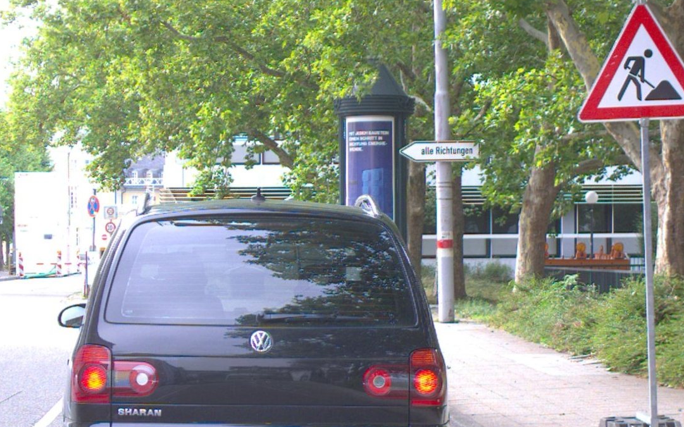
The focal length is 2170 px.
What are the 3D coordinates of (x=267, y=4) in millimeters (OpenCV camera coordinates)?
(-1557, -4343, 45323)

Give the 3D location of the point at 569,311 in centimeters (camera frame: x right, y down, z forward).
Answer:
(326, 140, 3124)

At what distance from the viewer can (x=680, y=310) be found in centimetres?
2497

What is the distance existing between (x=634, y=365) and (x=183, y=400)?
15374 millimetres

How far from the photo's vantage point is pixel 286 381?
8.86 metres

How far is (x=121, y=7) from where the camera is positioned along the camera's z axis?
4569 centimetres

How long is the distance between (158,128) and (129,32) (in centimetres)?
1661

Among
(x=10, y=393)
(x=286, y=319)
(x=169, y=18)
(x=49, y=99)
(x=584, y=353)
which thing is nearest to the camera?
(x=286, y=319)

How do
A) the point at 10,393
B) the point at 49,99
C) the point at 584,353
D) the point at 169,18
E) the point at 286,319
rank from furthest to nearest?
the point at 49,99 → the point at 169,18 → the point at 584,353 → the point at 10,393 → the point at 286,319

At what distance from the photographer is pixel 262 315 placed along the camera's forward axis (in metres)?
8.84

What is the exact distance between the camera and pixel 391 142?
45.0m

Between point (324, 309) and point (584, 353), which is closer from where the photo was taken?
point (324, 309)

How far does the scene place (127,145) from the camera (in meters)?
64.8

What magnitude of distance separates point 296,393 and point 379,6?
101 feet

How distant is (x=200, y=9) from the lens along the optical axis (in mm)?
42519

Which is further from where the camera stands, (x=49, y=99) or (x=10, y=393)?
(x=49, y=99)

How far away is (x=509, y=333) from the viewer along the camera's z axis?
33568 mm

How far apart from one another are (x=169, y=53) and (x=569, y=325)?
73.9ft

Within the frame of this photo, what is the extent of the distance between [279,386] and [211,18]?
36228 mm

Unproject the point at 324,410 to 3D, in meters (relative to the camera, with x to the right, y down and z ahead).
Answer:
(-0.07, 0.81, 8.96)

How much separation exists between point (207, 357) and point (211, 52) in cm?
3868

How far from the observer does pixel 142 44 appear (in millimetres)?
46160

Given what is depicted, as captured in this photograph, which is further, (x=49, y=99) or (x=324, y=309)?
(x=49, y=99)
